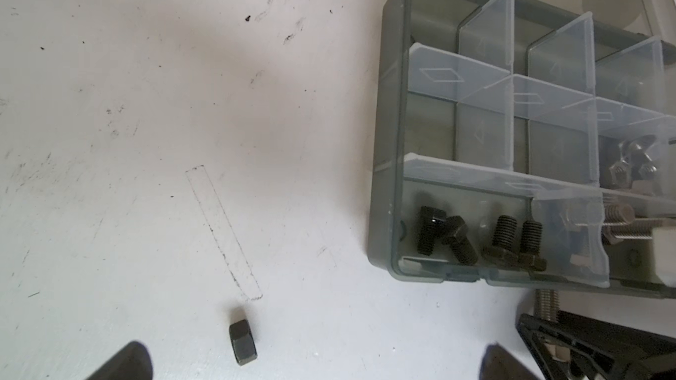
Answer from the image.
Input: Along the hand's own axes, what displacement gets it to the translucent grey plastic organizer case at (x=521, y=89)?
1) right by 148 millimeters, then down by 31 millimeters, then forward by 178 millimeters
2) right by 148 millimeters, then up by 31 millimeters, then forward by 178 millimeters
3) left by 148 millimeters, then down by 31 millimeters, then forward by 178 millimeters
4) left by 148 millimeters, then up by 31 millimeters, then forward by 178 millimeters
Output: 2) right by 148 millimeters, then up by 31 millimeters, then forward by 178 millimeters
Input: From the tips of the fingers, how far is it to the black nut at (x=242, y=340)?
1) 484 millimeters
2) 116 millimeters
3) 987 millimeters
4) 237 millimeters
Output: 2) 116 millimeters
